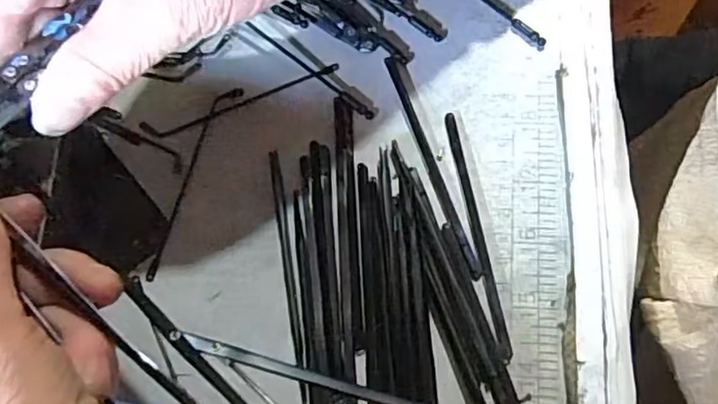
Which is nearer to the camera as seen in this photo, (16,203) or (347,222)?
(16,203)

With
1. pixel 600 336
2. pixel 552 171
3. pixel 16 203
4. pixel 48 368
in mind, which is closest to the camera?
pixel 48 368

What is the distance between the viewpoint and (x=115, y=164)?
273 mm

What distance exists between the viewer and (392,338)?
0.784 ft

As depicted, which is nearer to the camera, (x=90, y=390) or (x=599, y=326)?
(x=90, y=390)

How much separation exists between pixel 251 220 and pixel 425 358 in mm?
89

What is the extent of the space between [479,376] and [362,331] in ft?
0.153

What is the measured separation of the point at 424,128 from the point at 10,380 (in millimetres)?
171

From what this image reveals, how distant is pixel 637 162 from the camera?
0.364 m

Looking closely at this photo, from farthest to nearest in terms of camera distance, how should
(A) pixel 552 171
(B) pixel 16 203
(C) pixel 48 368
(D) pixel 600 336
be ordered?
(A) pixel 552 171 → (D) pixel 600 336 → (B) pixel 16 203 → (C) pixel 48 368

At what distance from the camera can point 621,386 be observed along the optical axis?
0.725 ft

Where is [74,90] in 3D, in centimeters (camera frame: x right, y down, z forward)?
(-8.9, -3.5, 20.6)

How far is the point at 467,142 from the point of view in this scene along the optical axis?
259mm

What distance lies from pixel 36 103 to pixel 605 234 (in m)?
0.203

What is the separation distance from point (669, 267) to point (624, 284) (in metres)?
0.023

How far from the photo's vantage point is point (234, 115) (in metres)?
0.275

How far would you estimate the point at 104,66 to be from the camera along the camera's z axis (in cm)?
20.2

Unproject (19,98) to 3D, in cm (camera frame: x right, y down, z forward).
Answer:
(-10.7, -3.3, 20.8)

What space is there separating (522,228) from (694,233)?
0.064m

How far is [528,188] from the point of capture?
0.251 meters

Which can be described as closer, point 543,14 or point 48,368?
point 48,368

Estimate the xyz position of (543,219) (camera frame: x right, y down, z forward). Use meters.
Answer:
(0.073, 0.007, 0.246)

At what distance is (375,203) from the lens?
25.6cm
